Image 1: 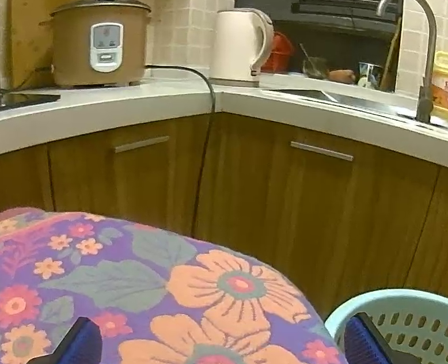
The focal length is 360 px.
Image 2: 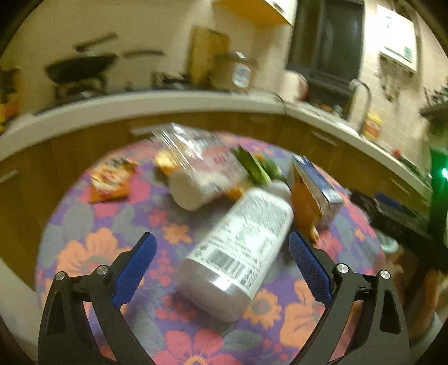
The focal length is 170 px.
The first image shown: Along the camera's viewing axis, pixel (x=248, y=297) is 10.7 inches out.
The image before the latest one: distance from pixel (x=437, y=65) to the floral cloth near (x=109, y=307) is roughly 44.7 inches
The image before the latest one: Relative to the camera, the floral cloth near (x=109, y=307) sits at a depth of 9.9 inches.
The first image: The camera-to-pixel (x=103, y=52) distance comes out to 31.3 inches.
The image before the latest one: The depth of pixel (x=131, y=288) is 10.8 inches.
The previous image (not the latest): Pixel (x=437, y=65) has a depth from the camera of 36.9 inches.
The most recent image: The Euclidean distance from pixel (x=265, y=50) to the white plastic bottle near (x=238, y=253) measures 60.5 inches.
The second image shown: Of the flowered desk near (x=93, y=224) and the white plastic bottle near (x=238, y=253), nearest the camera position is the white plastic bottle.
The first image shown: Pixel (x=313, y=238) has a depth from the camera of 31.7 inches.
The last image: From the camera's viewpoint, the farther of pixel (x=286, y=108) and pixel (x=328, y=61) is pixel (x=328, y=61).
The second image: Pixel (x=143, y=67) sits 28.1 inches from the camera.
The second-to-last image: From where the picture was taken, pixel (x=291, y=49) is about 53.3 inches away.
